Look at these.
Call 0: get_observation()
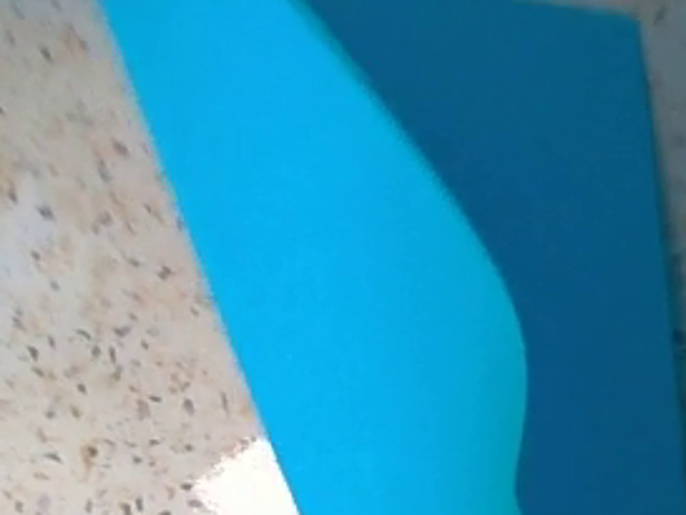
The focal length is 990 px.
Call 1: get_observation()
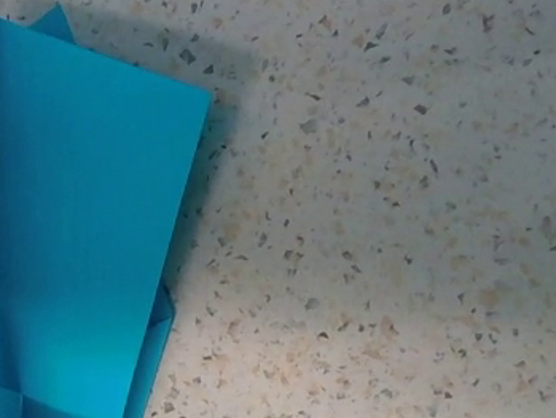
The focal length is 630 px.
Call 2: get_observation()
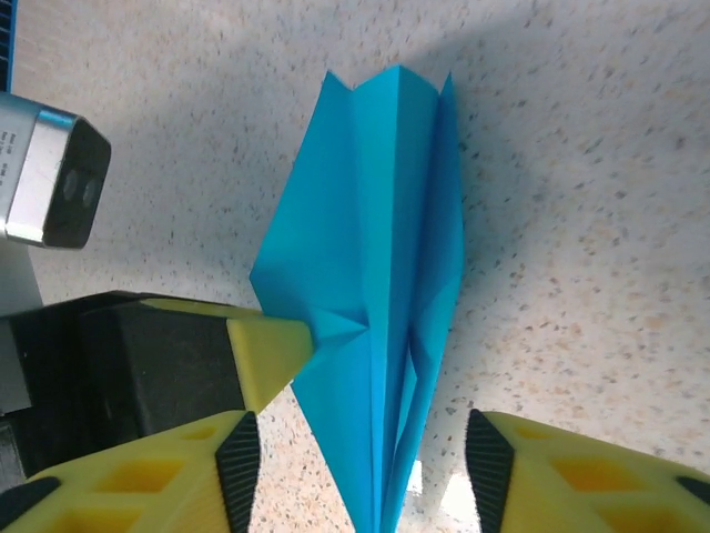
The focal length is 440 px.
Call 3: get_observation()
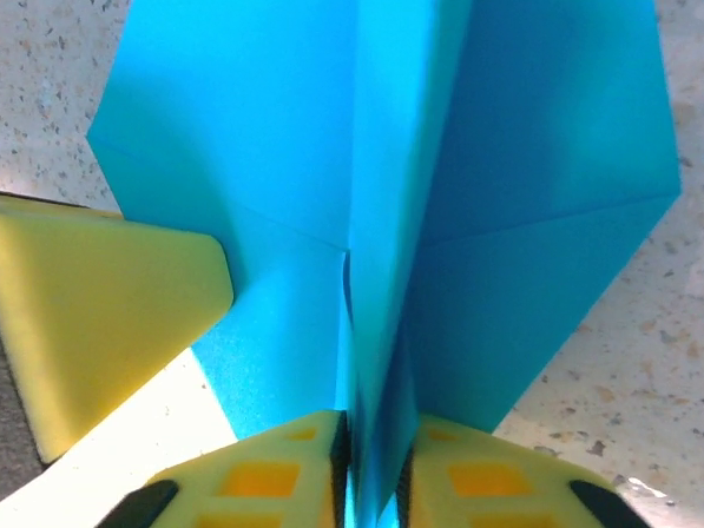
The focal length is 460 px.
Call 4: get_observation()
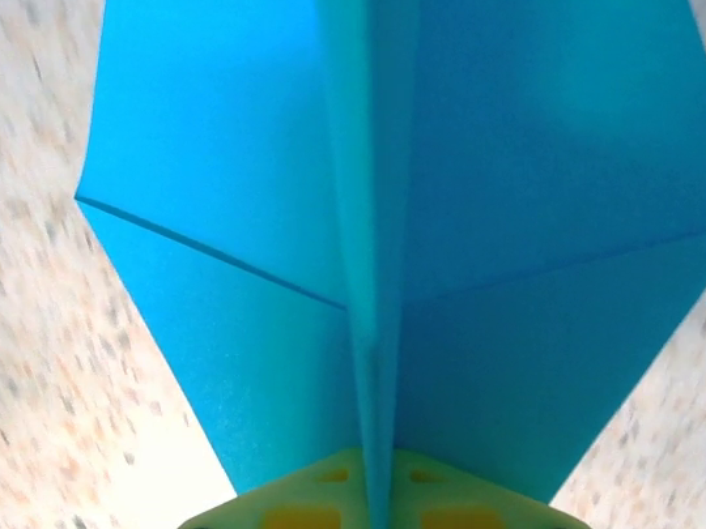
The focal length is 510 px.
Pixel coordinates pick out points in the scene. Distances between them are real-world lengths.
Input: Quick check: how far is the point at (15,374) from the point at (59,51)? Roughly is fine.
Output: 91 mm.
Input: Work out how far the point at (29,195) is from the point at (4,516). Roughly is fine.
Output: 96 mm.
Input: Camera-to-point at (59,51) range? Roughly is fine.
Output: 140 mm.
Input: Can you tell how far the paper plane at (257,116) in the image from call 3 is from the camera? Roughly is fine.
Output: 88 mm.
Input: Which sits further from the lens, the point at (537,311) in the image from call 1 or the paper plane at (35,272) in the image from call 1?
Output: The paper plane at (35,272) in the image from call 1.
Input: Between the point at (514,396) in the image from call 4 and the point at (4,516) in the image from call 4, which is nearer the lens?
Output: The point at (514,396) in the image from call 4.
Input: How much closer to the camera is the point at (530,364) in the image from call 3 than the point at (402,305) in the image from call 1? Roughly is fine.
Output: 57 mm.
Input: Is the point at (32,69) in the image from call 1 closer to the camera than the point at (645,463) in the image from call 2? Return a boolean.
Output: False
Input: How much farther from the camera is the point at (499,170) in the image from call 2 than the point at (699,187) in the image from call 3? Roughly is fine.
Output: 105 mm.
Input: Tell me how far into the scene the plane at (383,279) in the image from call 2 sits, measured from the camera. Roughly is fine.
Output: 172 mm.
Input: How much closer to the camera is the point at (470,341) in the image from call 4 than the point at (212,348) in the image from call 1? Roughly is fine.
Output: 78 mm.
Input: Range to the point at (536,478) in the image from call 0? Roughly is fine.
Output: 130 mm.
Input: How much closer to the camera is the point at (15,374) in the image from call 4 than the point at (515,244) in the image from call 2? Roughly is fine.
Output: 25 mm.
